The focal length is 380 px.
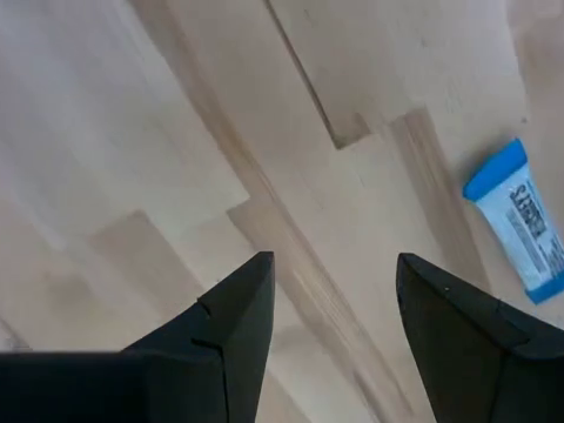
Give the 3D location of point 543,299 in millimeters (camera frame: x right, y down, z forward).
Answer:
(140, 47, 194)

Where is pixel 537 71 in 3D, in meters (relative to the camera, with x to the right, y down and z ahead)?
(0.112, -0.062, 0.159)

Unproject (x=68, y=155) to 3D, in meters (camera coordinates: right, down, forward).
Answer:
(-0.086, -0.023, 0.160)

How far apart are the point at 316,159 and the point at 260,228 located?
0.135 feet

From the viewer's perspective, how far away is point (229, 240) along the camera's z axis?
180 mm

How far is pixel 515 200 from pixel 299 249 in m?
0.10

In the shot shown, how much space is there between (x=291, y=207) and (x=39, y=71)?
0.11m

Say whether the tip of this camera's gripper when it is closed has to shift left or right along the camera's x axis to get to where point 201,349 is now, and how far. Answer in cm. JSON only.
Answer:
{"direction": "left", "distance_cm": 3.1}

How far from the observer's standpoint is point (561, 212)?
18.7cm

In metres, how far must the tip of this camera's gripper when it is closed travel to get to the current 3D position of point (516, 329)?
0.05

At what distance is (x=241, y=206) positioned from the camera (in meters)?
0.17

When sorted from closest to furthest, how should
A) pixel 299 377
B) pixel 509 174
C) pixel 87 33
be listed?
pixel 87 33
pixel 509 174
pixel 299 377

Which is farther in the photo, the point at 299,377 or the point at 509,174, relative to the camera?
the point at 299,377

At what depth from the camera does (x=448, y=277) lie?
86 mm

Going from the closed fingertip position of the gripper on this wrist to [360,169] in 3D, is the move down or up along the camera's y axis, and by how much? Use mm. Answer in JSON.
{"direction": "up", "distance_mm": 37}

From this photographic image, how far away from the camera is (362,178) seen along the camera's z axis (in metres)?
0.17

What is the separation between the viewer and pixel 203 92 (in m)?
0.15

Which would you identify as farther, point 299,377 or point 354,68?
point 299,377

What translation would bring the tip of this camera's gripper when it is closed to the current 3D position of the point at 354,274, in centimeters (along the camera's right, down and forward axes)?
(1.8, 1.4, 8.4)

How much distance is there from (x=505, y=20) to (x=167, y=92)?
0.462 feet

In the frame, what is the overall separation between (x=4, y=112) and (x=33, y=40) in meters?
0.03

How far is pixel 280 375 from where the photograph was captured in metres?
0.21

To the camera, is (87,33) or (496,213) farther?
(496,213)

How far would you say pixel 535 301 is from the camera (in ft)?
0.65

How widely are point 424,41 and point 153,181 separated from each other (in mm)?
127

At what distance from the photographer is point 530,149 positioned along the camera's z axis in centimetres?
17.3

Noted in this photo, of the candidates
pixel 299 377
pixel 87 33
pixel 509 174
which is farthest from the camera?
pixel 299 377
